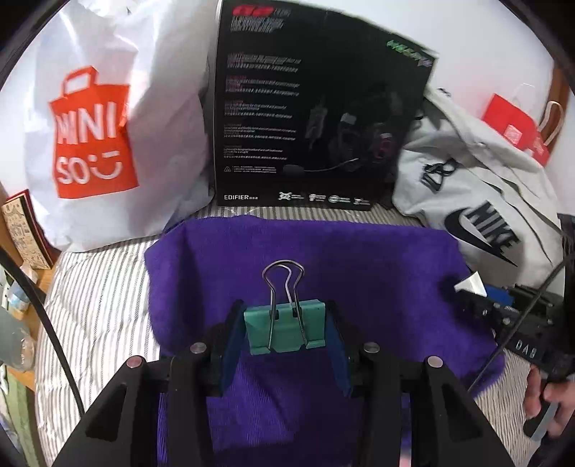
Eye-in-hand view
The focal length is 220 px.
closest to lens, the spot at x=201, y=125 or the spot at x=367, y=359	The spot at x=367, y=359
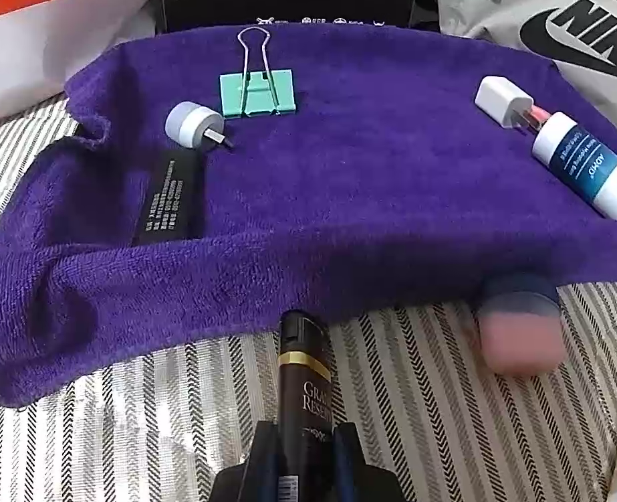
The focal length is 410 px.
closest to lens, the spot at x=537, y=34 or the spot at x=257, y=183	The spot at x=257, y=183
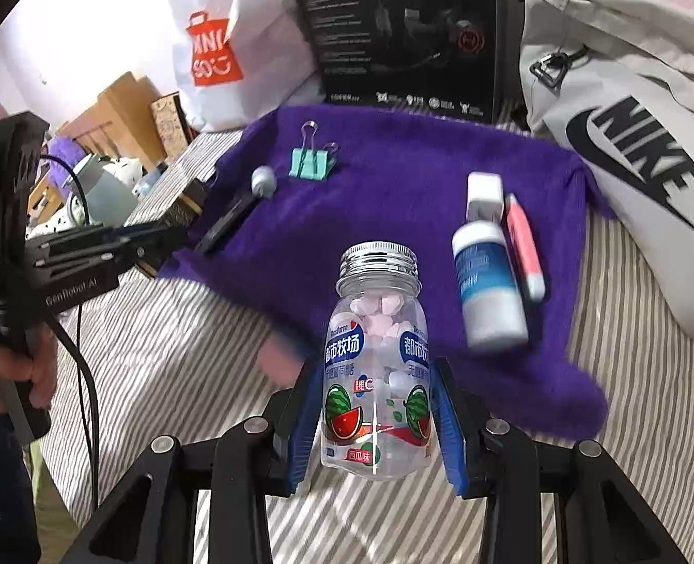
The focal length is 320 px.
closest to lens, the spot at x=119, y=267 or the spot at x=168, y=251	The spot at x=119, y=267
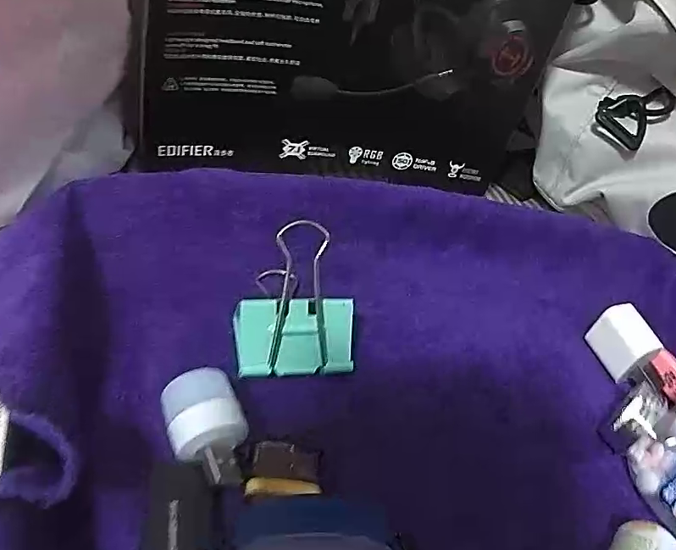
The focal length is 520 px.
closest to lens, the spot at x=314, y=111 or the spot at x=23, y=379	The spot at x=23, y=379
